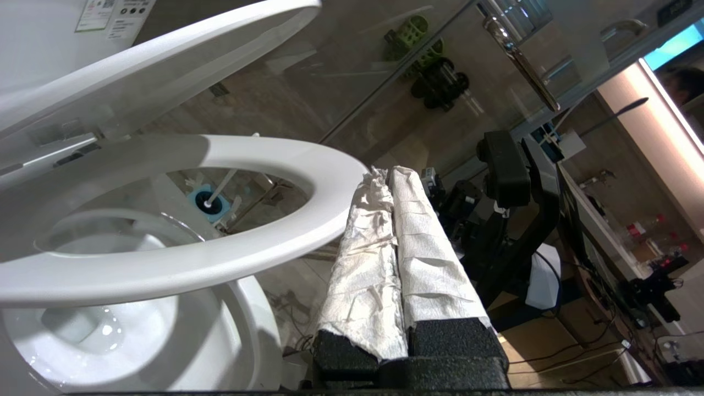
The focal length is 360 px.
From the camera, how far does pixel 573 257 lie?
0.90m

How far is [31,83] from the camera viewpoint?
462mm

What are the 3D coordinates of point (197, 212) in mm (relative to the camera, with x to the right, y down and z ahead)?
(-294, 16, 676)

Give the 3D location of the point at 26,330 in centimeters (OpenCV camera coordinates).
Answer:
(-46.6, 18.0, 51.0)

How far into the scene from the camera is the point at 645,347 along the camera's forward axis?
2.893ft

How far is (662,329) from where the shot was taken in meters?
1.04

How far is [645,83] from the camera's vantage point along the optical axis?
49.67 inches

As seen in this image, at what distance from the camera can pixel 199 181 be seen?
3.471 feet

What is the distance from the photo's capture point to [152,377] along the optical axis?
612mm

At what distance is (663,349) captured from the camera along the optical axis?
977mm

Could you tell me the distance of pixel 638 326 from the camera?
95.6cm

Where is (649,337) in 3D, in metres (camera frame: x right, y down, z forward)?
(0.801, 0.360, 0.966)
